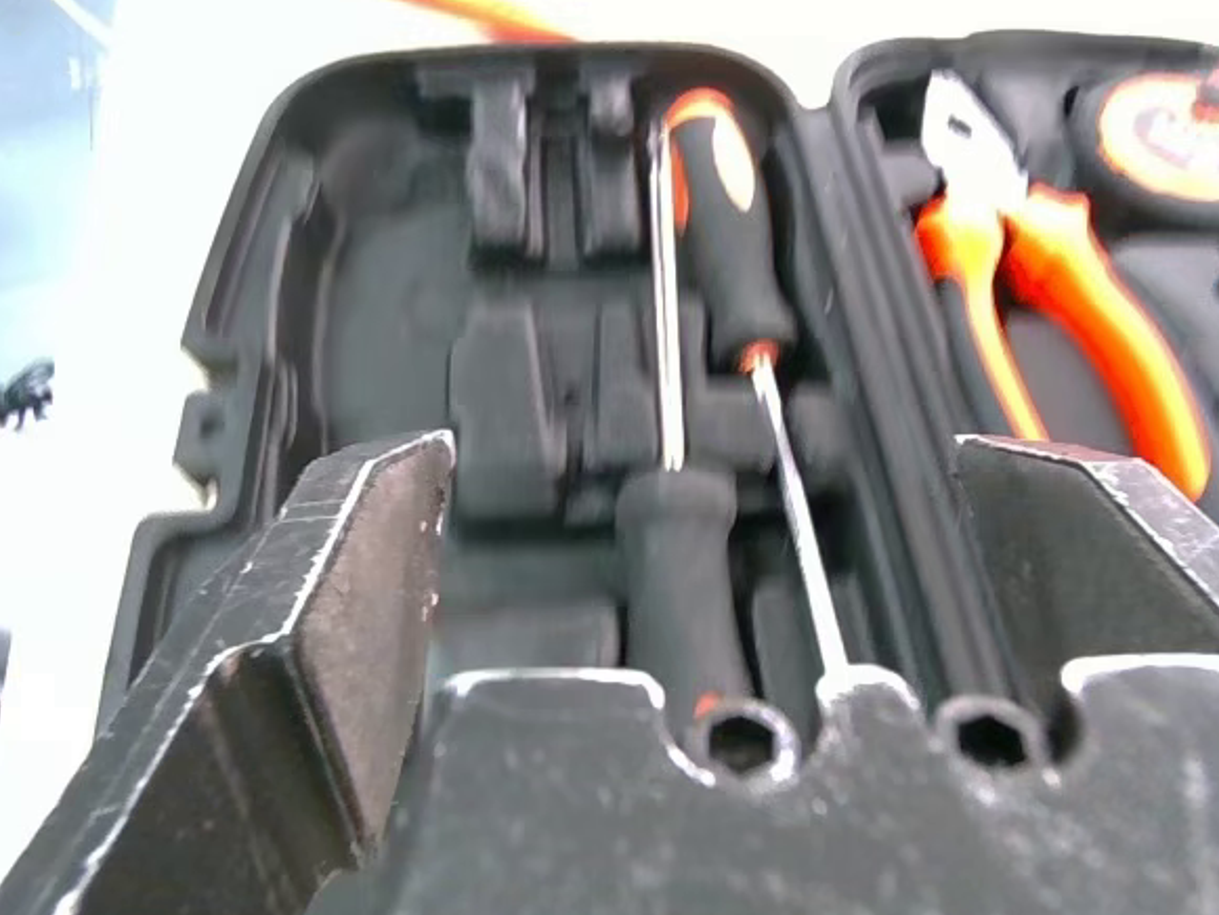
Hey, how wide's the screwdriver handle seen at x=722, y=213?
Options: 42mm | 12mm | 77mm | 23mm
23mm

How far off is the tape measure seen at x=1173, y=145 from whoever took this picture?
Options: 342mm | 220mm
220mm

